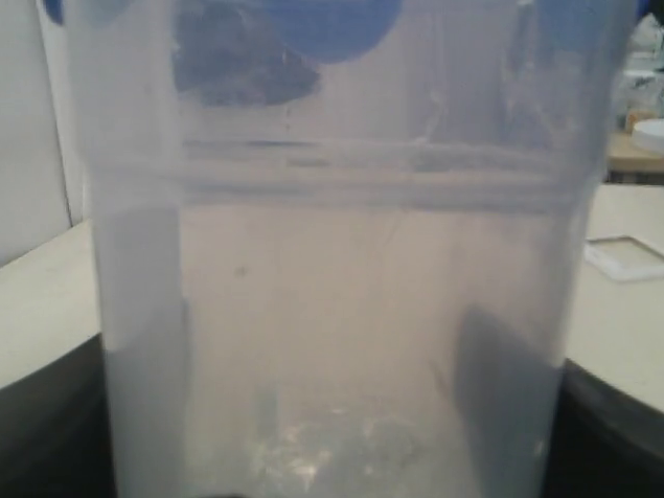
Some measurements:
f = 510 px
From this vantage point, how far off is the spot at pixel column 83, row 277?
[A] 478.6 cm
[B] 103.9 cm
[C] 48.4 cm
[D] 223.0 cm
C
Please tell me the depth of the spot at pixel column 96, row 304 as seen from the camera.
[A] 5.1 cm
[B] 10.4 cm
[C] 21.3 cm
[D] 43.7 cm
D
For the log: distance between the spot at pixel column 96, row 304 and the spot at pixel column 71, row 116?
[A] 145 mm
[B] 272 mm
B
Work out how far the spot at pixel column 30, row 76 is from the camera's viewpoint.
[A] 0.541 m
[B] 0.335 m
A
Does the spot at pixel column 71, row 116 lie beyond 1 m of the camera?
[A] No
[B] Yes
A
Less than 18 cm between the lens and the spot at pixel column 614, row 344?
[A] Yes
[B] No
B
